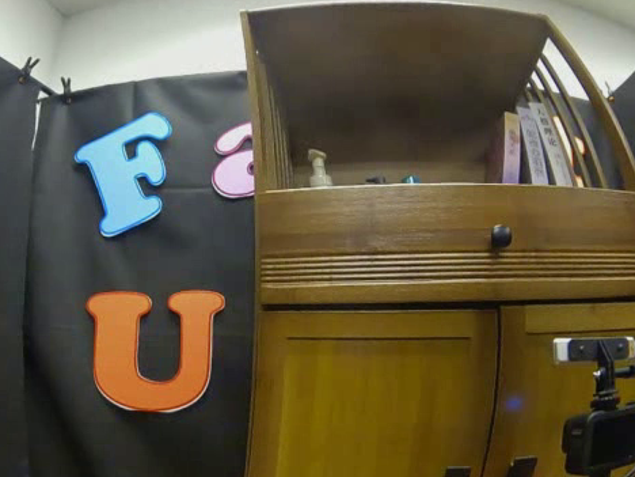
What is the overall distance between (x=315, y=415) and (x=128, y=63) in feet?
5.690

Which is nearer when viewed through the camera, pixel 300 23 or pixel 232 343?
pixel 300 23

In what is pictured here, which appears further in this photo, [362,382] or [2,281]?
[2,281]

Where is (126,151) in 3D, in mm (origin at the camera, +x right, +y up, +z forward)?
(-438, 250, 953)

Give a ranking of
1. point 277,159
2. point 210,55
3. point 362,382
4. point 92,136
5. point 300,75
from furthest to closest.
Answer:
point 210,55 → point 92,136 → point 300,75 → point 277,159 → point 362,382

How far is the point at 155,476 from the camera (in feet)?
2.415

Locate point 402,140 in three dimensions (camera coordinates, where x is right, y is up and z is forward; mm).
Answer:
(193, 235, 907)

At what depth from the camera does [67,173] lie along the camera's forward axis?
3.007 feet

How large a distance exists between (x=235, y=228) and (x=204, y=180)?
0.509ft

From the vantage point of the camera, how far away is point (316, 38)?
0.704m

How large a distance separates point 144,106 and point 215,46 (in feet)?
2.582

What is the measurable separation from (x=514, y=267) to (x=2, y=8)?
6.919 ft

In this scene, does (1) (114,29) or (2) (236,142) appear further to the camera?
(1) (114,29)

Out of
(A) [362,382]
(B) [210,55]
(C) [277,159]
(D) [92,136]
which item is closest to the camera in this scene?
(A) [362,382]

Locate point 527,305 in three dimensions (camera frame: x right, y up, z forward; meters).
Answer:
(0.245, -0.069, 0.450)

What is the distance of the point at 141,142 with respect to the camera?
961 millimetres

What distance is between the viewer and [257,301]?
46.2cm

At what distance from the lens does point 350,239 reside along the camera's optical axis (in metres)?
0.474

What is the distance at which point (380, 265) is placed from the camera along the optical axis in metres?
0.463

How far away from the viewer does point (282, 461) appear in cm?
41.1

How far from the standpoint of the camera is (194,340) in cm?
82.4

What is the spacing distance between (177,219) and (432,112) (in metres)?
0.617

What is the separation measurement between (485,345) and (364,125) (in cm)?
61.4
